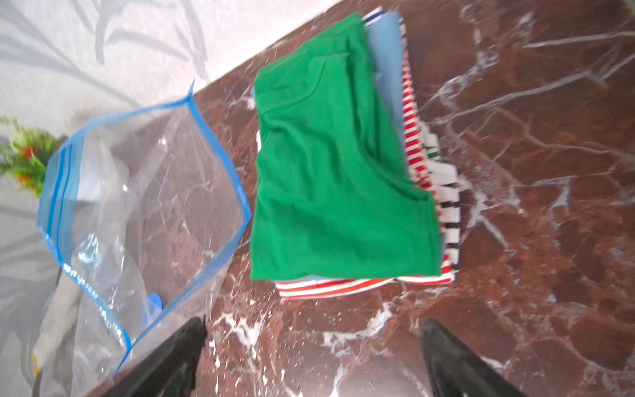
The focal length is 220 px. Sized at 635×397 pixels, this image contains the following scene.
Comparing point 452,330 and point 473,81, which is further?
point 473,81

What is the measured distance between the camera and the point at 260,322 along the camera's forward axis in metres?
0.30

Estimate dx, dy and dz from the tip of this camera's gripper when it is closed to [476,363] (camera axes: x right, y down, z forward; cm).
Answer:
(5.0, -0.4, -2.7)

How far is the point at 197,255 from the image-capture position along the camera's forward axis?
1.245 feet

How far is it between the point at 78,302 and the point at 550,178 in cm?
84.3

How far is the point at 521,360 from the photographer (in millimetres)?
187

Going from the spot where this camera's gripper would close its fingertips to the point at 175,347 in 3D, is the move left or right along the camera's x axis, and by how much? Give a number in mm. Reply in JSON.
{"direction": "left", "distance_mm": 46}

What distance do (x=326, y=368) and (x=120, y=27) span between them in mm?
602

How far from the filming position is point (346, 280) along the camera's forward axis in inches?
9.42

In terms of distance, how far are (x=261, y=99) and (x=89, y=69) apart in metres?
0.43

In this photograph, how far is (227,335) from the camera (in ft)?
1.04

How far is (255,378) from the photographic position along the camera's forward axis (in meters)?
0.29

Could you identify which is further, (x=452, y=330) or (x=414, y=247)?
(x=452, y=330)

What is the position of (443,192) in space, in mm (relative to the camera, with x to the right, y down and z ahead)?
(130, -7, 217)

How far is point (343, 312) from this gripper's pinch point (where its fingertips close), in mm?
180

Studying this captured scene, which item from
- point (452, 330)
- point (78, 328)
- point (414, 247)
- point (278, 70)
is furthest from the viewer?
point (78, 328)

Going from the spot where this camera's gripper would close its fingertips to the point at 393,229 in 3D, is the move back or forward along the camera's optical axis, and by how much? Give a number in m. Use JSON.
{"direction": "forward", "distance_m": 0.100}

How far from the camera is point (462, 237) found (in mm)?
223

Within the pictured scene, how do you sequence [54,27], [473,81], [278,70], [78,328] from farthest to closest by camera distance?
1. [78,328]
2. [54,27]
3. [278,70]
4. [473,81]

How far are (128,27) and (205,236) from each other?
1.232 feet

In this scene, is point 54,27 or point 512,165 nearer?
point 512,165

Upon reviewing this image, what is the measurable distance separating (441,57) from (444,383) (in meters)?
0.32

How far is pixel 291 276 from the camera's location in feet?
0.78

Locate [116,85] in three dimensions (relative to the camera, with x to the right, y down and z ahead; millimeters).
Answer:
(-431, -237, 497)

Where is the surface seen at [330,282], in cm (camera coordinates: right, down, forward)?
(2.2, 8.5, 24.6)

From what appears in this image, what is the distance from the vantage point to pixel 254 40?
1.449 feet

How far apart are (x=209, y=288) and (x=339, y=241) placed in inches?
9.84
